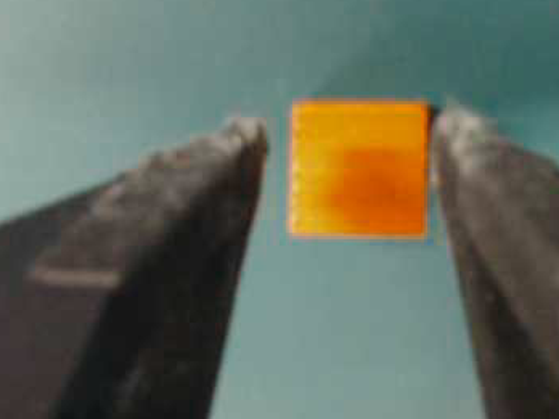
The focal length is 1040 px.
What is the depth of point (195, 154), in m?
0.133
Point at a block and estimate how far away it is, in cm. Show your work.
Location: (362, 169)
Edges: (358, 239), (360, 101)
Apparent size = √((360 − 358)² + (239 − 101)²) = 138 px
Real size ≈ 2.5 cm
Distance = focal length × real size / apparent size = 1040 × 2.5 / 138 = 18.8 cm
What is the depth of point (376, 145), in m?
0.187
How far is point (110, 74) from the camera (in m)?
0.215
